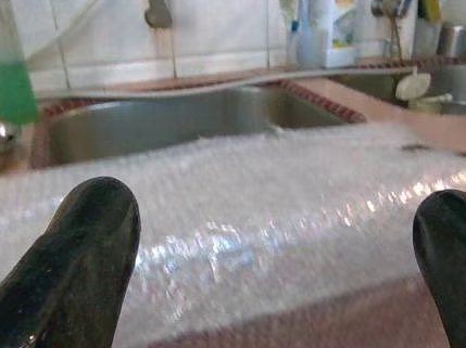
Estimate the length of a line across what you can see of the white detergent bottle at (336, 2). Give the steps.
Physical size ≈ 8.7 cm
Edge pixels: (311, 1), (356, 3)
Apparent size = √((356 − 311)² + (3 − 1)²) = 45 px
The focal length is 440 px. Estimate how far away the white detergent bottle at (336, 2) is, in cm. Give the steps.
Distance from the camera = focal length × physical size / apparent size = 440 × 8.7 / 45 = 85.1 cm
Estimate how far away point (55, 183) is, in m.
0.382
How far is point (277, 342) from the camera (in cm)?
34.3
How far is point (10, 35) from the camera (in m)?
0.557
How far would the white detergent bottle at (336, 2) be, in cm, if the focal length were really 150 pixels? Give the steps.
Distance from the camera = focal length × physical size / apparent size = 150 × 8.7 / 45 = 29.0 cm
